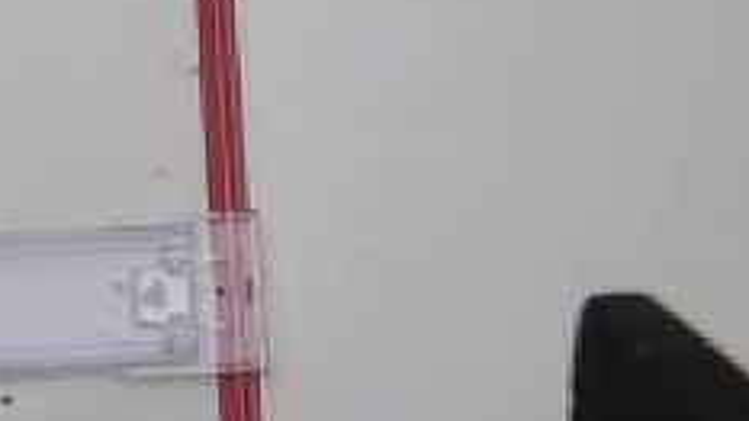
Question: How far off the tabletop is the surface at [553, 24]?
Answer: approximately 0.000 m

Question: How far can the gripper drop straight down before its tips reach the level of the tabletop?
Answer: approximately 0.267 m

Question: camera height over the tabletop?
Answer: approximately 0.390 m

